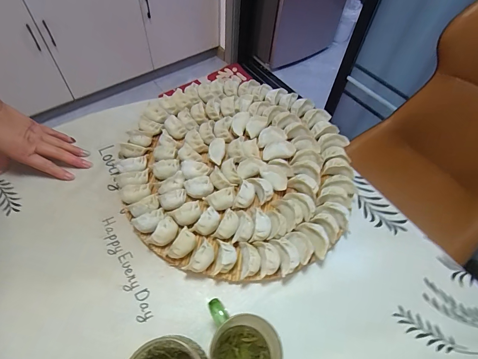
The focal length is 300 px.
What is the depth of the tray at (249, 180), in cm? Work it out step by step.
Opposite edges: (115, 177), (354, 175)
Actual size ~ 40.7 cm
Size in pixels = sqrt((354 - 115)**2 + (177 - 175)**2) = 239 px
Distance = focal length * actual size / size in pixels = 300 * 40.7 / 239 = 51.1 cm
